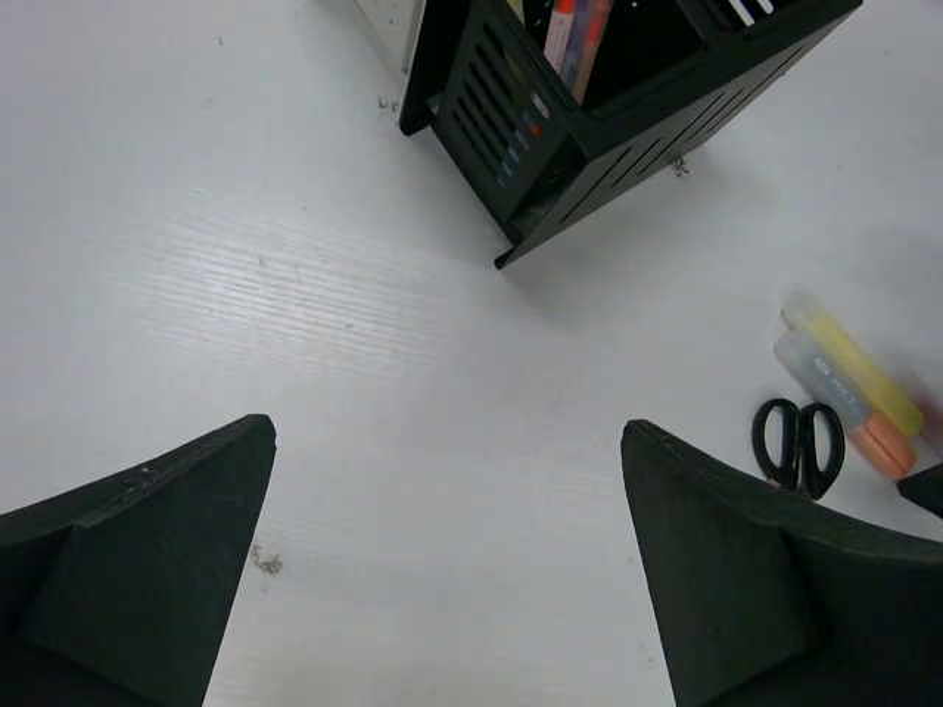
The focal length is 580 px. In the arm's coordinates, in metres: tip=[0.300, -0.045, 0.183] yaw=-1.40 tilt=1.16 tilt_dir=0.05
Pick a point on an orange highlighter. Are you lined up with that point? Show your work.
Orange highlighter: pixel (878, 441)
Spot straight below the gripper: (374, 471)
Gap right in the image ≈ 0.320 m
Gap up in the image ≈ 0.024 m
Image right, in the arm's axes = (cos(yaw), sin(yaw)) = (cos(-1.40), sin(-1.40)) = (0.170, -0.985)
Image up, in the arm's axes = (-sin(yaw), cos(yaw)) = (0.985, 0.170)
Move = gap right · image right + gap up · image up = 0.320 · (0.170, -0.985) + 0.024 · (0.985, 0.170) = (0.078, -0.311) m
Target = tip + move = (0.300, -0.045) + (0.078, -0.311) = (0.378, -0.356) m
Distance to move = √(0.078² + (-0.311)²) = 0.321 m
Lined up (within 0.02 m)? 0.321 ≥ 0.02, so no
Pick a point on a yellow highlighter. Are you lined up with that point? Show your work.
Yellow highlighter: pixel (803, 312)
Spot straight below the gripper: (374, 471)
Gap right in the image ≈ 0.280 m
Gap up in the image ≈ 0.109 m
Image right, in the arm's axes = (cos(yaw), sin(yaw)) = (cos(-1.40), sin(-1.40)) = (0.170, -0.985)
Image up, in the arm's axes = (-sin(yaw), cos(yaw)) = (0.985, 0.170)
Move = gap right · image right + gap up · image up = 0.280 · (0.170, -0.985) + 0.109 · (0.985, 0.170) = (0.155, -0.257) m
Target = tip + move = (0.300, -0.045) + (0.155, -0.257) = (0.455, -0.302) m
Distance to move = √(0.155² + (-0.257)²) = 0.300 m
Lined up (within 0.02 m)? 0.300 ≥ 0.02, so no
